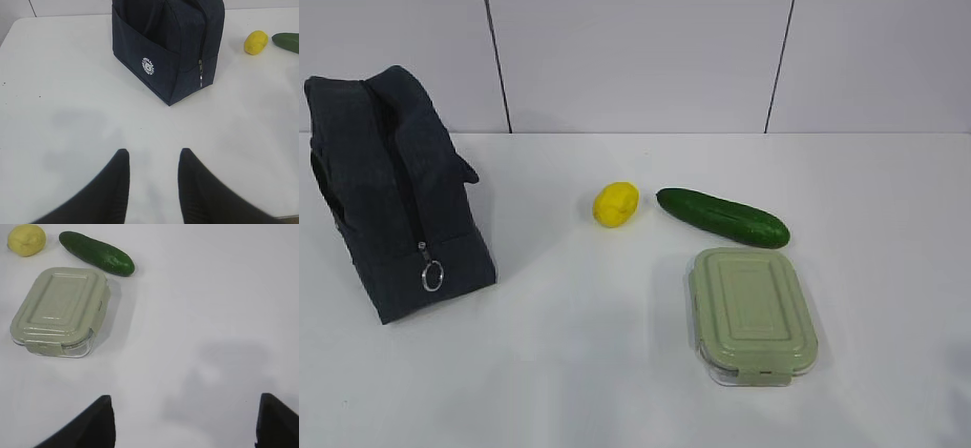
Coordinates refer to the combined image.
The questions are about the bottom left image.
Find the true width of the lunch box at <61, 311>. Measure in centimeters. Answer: 11.1 centimeters
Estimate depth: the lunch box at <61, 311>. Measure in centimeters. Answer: I'd estimate 38.2 centimeters.
